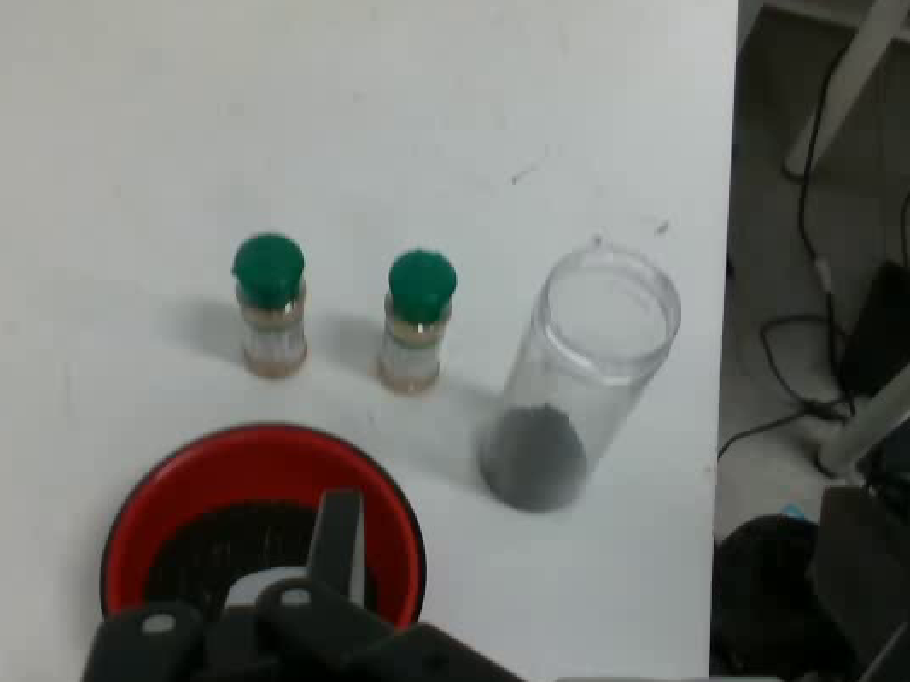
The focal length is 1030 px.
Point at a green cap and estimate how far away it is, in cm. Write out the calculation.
Position in the image: (424, 276)
Endpoints: (423, 252), (423, 323)
Size in pixels = 323 - 252 = 71 px
Real size ≈ 3.8 cm
Distance = focal length * real size / size in pixels = 1030 * 3.8 / 71 = 55.1 cm
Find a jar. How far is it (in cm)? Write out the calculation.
Position in the image: (268, 267)
Endpoints: (242, 307), (303, 304)
Size in pixels = sqrt((303 - 242)^2 + (307 - 304)^2) = 61 px
Real size ≈ 3.3 cm
Distance = focal length * real size / size in pixels = 1030 * 3.3 / 61 = 55.7 cm
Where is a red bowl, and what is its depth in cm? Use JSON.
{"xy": [268, 462], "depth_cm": 54.8}
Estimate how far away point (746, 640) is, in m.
0.98
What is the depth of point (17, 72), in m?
0.70
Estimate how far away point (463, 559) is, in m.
0.58
